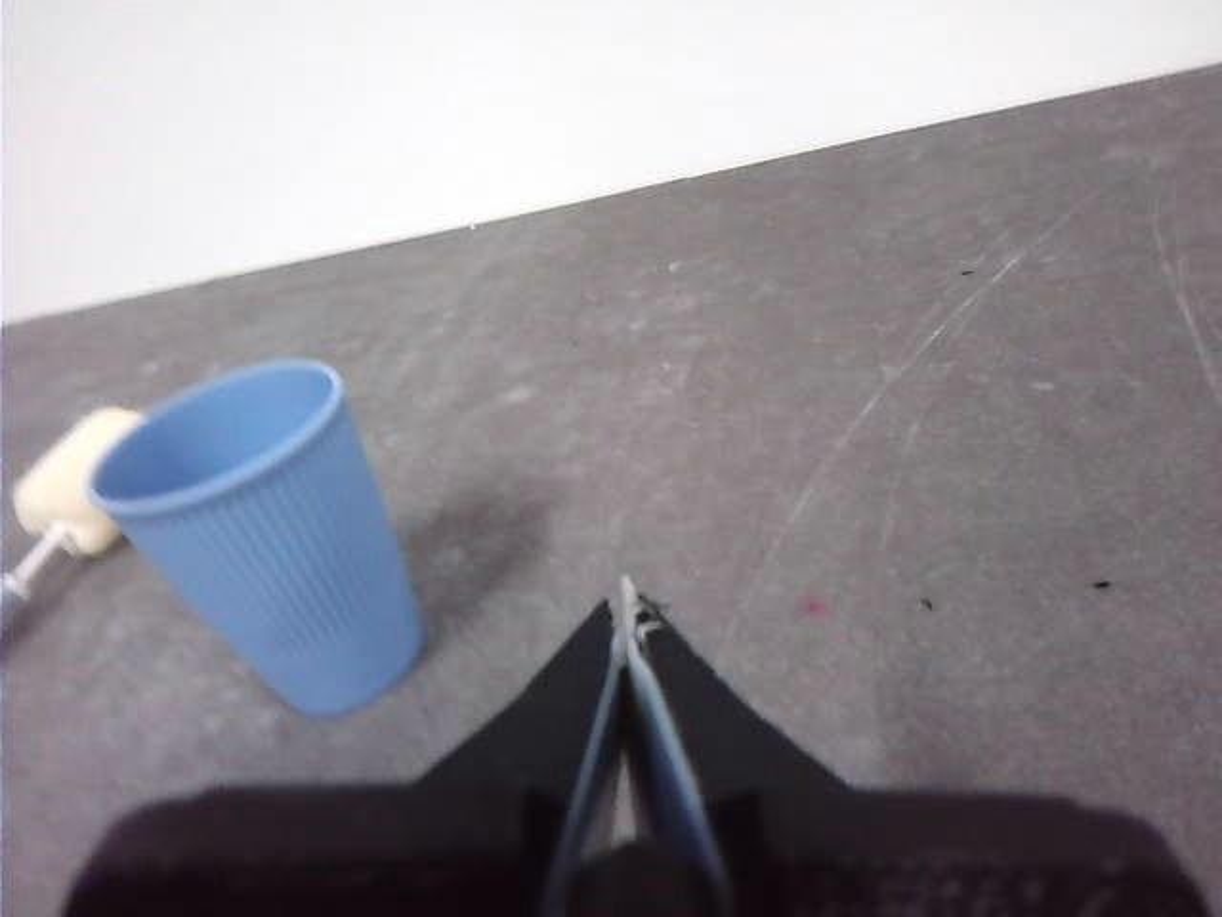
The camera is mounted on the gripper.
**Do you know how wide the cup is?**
0.070 m

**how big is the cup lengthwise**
0.126 m

